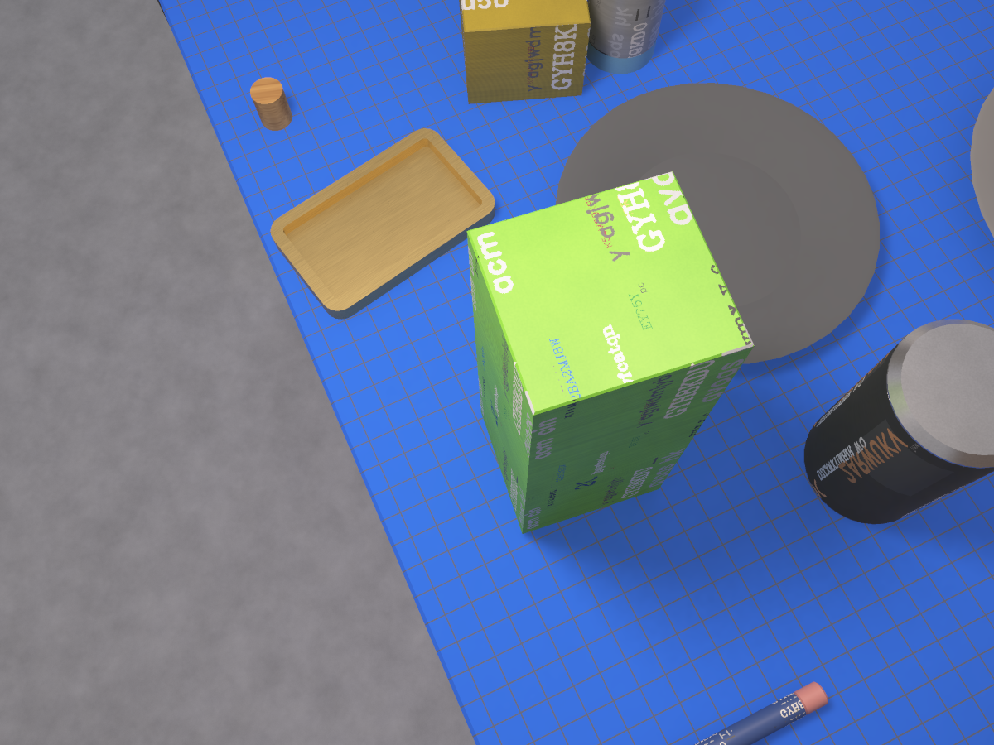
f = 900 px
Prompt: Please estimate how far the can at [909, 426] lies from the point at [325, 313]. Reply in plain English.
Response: It's about 12.3 in.

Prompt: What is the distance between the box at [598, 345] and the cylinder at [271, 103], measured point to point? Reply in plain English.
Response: It comes to 13.2 in.

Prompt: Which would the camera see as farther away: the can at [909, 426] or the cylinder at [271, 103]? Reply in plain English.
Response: My answer is the cylinder.

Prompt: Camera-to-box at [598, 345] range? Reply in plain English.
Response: I'd estimate 11.7 in.

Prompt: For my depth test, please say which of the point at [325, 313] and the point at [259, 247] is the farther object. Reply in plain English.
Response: That would be the point at [259, 247].

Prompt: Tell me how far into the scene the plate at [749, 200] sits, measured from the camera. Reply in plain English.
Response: Depth: 21.4 in.

